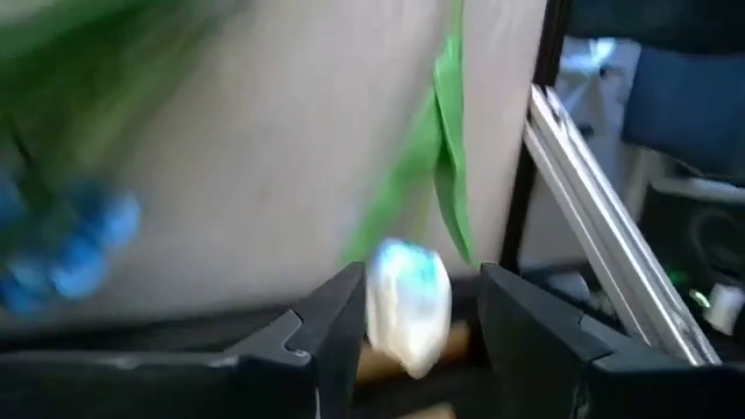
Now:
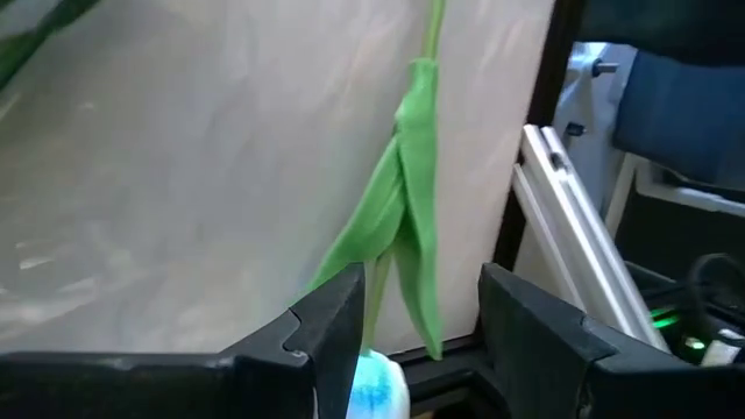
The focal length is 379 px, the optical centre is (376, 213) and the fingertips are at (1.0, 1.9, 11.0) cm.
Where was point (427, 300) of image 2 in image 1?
[462, 216]
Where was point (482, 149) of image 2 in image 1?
[497, 108]
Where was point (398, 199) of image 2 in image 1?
[438, 135]
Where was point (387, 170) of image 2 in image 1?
[428, 114]
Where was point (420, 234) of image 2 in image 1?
[455, 159]
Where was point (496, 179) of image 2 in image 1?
[510, 131]
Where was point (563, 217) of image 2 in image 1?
[570, 166]
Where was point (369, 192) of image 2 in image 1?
[412, 135]
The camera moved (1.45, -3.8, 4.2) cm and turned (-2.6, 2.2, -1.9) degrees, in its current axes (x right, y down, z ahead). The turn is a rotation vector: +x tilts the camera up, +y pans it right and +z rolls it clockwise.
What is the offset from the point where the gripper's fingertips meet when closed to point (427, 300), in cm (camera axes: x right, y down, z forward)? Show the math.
Match in image 1: (462, 216)
Lens distortion: small
With the camera's turn undone = (462, 216) rotated by (2.6, -2.2, 1.9) degrees = (447, 201)
Shift in y = 201 - 300 = -99 px
Pixels from centre = 201 - 213 = -12 px
Depth = (focal length · move down - pixels from centre · move ahead) / shift = (379 · (-3.8) - (-12) · 4.2) / (-99) = (-1440.2 - (-50.4)) / (-99) = -1389.8 / (-99) = 14.0 cm
Right of the camera = (x - centre x) · depth / focal length = (427 - 376) · 14.0 / 379 = 1.9 cm
Down from the camera = (y - centre y) · depth / focal length = (300 - 213) · 14.0 / 379 = 3.2 cm
From the fingertips = (right, down, depth) - fingertips = (1.9, 3.2, 14.0) - (1.0, 1.9, 11.0) = (0.9, 1.3, 3.0) cm
Between the fingers? no
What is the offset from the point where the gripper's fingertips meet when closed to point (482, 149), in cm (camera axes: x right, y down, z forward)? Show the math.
Match in image 1: (497, 108)
Lens distortion: small
With the camera's turn undone = (497, 108) rotated by (2.6, -2.2, 1.9) degrees = (486, 94)
Shift in y = 94 - 149 = -55 px
Pixels from centre = 94 - 213 = -119 px
Depth = (focal length · move down - pixels from centre · move ahead) / shift = (379 · (-3.8) - (-119) · 4.2) / (-55) = (-1440.2 - (-499.8)) / (-55) = -940.4 / (-55) = 17.1 cm
Right of the camera = (x - centre x) · depth / focal length = (482 - 376) · 17.1 / 379 = 4.8 cm
Down from the camera = (y - centre y) · depth / focal length = (149 - 213) · 17.1 / 379 = -2.9 cm
From the fingertips = (right, down, depth) - fingertips = (4.8, -2.9, 17.1) - (1.0, 1.9, 11.0) = (3.8, -4.8, 6.1) cm
Between the fingers? no
